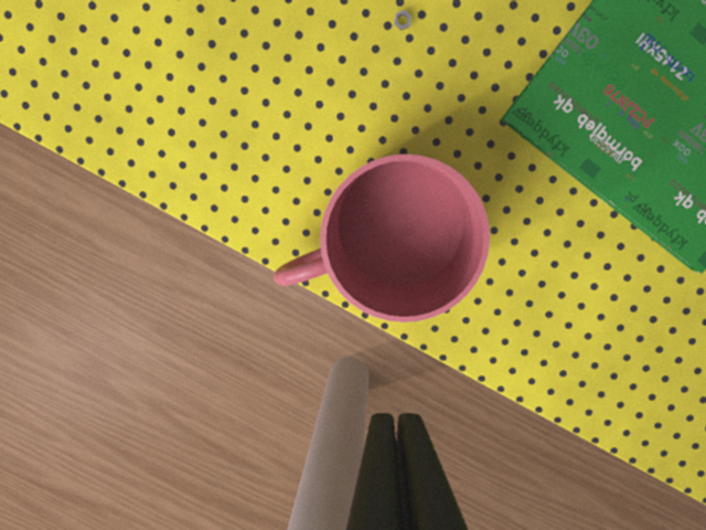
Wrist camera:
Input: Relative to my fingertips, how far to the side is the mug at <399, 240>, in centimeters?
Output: right: 1.9 centimeters
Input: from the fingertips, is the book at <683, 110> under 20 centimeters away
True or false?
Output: false
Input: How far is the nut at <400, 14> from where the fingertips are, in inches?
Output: roughly 10.9 inches
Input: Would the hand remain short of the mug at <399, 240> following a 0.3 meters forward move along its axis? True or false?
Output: false
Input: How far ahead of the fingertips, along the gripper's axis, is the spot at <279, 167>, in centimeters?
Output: roughly 24.5 centimeters
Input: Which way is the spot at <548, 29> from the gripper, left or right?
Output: right
